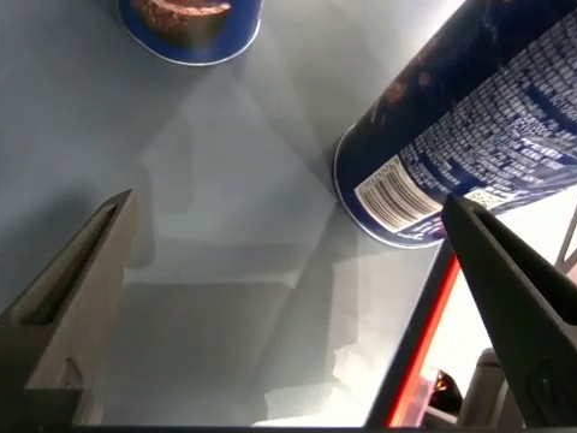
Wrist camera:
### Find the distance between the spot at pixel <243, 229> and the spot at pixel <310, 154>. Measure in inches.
around 1.8 in

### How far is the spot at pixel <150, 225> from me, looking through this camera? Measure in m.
around 0.150 m

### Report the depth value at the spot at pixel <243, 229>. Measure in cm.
around 15.9 cm

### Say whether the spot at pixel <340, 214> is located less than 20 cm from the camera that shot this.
yep

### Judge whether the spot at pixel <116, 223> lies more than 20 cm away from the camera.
nope

